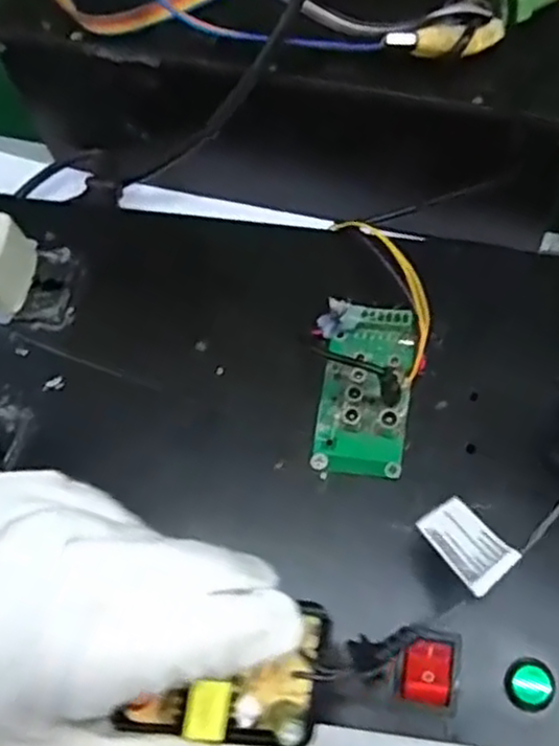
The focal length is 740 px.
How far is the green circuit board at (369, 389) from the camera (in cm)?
33.4
